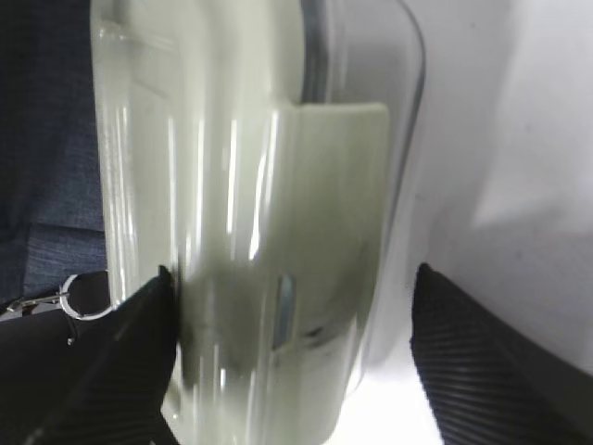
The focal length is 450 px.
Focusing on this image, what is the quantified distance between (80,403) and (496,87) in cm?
10.5

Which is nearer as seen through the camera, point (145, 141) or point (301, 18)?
point (301, 18)

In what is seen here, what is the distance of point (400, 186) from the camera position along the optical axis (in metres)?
0.134

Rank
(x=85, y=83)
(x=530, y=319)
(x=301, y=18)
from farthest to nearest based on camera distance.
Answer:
(x=85, y=83)
(x=530, y=319)
(x=301, y=18)

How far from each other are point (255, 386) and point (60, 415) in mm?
42

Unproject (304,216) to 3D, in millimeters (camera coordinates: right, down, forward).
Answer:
(1, 2, 83)

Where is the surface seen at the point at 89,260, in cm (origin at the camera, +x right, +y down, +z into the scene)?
(-9.3, 2.5, 20.4)

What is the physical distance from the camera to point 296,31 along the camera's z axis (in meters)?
0.075

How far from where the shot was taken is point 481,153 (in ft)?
0.370

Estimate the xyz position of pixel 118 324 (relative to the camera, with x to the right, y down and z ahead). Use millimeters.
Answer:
(-35, 23, 90)

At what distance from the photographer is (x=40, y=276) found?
20.8cm

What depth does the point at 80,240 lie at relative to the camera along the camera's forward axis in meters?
0.197

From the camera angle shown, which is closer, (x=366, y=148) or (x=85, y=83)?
(x=366, y=148)

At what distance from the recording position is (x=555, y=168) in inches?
3.90

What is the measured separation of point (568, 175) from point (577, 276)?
2.2cm

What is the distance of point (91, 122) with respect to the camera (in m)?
0.172

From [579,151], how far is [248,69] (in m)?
0.070

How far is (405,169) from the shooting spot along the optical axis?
5.19 inches

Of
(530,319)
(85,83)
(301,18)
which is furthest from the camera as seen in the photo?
(85,83)

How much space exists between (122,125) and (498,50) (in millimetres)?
99

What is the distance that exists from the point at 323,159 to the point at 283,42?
2.1 cm

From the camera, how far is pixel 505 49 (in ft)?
0.341

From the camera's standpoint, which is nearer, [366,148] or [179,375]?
[366,148]
